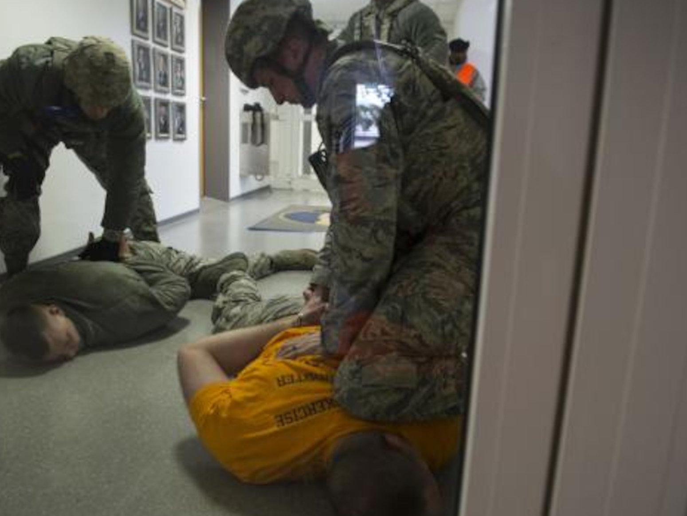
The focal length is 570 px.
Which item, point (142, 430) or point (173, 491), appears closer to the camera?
point (173, 491)

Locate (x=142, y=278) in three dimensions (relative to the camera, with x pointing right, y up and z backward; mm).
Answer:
(-701, -70, -1929)

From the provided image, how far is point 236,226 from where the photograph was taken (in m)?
4.06

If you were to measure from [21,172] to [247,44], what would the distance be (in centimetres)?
144

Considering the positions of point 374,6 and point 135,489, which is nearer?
point 135,489

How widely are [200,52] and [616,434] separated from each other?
4.66 m

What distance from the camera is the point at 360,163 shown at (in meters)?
1.04

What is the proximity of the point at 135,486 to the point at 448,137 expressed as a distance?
0.86m

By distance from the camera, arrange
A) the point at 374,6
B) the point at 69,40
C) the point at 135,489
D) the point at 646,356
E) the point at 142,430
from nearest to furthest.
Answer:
the point at 646,356 → the point at 135,489 → the point at 142,430 → the point at 374,6 → the point at 69,40

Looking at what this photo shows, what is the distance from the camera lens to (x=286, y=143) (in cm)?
427

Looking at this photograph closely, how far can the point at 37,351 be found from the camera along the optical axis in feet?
4.94

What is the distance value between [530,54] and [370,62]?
746 mm

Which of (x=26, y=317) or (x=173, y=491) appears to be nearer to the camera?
(x=173, y=491)

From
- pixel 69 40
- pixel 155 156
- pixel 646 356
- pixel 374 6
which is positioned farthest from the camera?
pixel 155 156

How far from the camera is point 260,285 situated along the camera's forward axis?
97.7 inches

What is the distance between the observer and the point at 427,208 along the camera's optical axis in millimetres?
1154

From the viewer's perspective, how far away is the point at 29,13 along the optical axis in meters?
2.39

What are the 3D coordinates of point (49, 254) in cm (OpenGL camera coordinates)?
(-120, 2, -224)

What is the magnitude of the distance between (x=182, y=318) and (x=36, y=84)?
1.00 meters

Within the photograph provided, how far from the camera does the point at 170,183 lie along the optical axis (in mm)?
4108

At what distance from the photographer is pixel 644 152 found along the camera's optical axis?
40 cm

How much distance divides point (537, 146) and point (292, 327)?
3.42 feet

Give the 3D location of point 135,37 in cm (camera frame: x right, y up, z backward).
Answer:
(-129, 137, -345)
